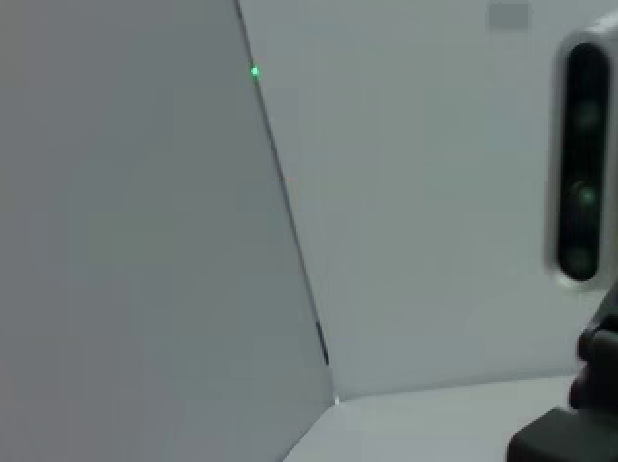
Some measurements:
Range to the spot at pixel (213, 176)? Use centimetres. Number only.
83.9
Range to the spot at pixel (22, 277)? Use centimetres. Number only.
63.5
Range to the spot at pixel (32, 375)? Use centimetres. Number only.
63.0
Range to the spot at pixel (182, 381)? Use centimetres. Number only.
75.8
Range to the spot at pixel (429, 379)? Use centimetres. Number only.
92.7
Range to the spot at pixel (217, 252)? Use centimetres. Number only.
82.6
